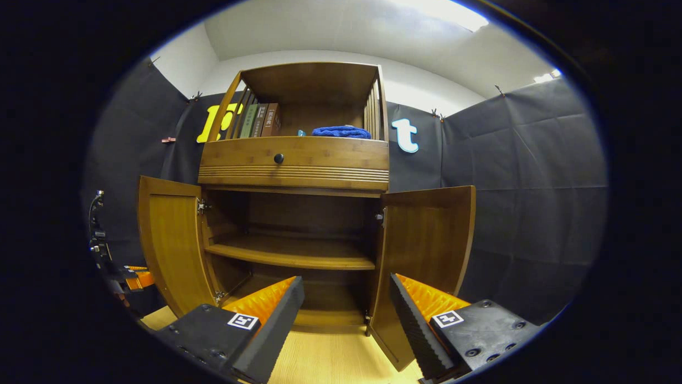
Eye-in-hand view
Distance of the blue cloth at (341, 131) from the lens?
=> 0.565 m.
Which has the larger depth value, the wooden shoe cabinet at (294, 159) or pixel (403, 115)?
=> Pixel (403, 115).
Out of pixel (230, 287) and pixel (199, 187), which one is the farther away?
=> Pixel (230, 287).
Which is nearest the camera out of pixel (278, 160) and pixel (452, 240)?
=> Pixel (452, 240).
